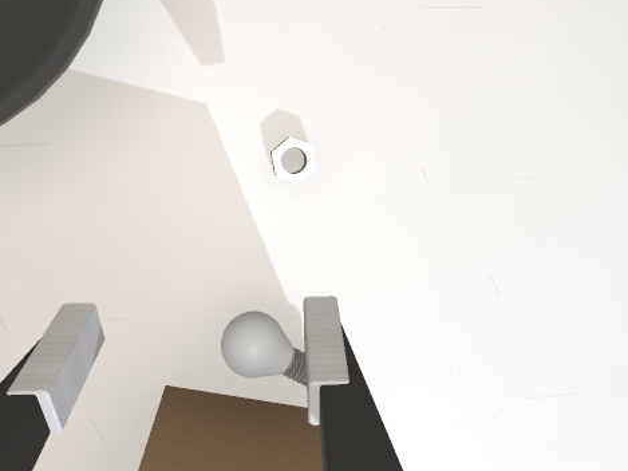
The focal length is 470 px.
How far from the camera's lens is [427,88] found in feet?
0.630

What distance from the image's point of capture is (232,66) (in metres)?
0.179

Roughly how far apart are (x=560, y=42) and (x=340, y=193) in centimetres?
11.3

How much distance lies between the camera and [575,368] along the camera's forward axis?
0.227 metres

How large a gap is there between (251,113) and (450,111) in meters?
0.083

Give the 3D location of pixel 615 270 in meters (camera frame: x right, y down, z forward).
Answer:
(0.138, 0.016, 0.221)

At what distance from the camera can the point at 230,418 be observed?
7.38 inches

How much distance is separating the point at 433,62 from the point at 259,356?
0.445 ft

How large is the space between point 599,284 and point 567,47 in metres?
0.107

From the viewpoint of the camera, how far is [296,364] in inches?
7.41

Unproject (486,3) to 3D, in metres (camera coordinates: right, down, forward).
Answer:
(0.071, -0.095, 0.189)

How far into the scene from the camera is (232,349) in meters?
0.177

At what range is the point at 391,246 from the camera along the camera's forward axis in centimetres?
20.3

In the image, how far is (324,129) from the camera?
189mm

